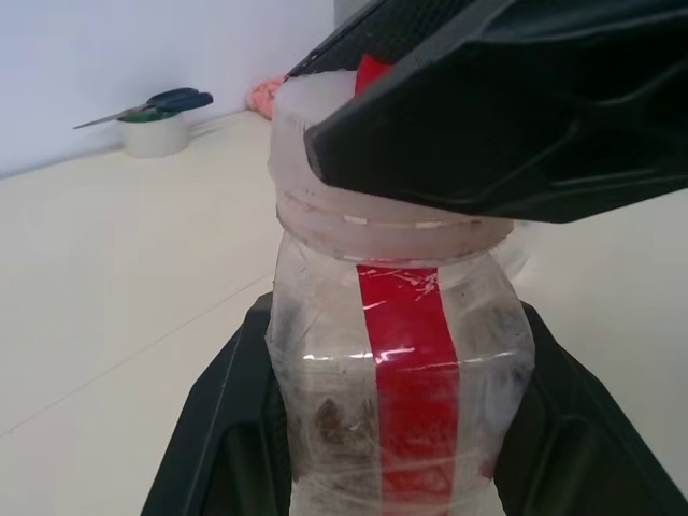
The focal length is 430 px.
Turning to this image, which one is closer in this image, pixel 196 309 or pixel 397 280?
pixel 397 280

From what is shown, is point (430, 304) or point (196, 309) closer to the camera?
point (430, 304)

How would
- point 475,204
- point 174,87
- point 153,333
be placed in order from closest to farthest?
point 475,204
point 153,333
point 174,87

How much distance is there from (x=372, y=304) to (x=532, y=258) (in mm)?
325

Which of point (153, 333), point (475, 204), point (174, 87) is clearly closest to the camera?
point (475, 204)

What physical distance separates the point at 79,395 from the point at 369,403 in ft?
0.816

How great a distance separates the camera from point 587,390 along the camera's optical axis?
0.197 feet

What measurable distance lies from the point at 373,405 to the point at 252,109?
0.765 meters

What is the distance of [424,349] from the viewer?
0.190 ft

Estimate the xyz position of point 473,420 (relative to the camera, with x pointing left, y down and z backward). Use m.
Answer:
(-0.019, 0.023, -0.062)

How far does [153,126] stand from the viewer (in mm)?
548

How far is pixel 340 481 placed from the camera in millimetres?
68

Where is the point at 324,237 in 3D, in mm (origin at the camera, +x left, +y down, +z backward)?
(3, -3, -62)

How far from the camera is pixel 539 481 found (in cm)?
6.1

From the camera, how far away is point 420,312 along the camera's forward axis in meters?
0.061

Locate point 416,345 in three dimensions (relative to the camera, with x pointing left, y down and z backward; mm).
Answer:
(-10, 12, -58)

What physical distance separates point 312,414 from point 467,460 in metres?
0.025

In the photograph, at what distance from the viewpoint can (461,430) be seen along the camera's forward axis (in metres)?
0.062

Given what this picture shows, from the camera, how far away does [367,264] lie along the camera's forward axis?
0.064m

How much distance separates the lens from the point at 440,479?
0.066 metres

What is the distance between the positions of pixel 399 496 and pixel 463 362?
0.089 ft

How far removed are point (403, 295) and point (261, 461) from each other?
3.1cm

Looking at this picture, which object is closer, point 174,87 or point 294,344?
point 294,344
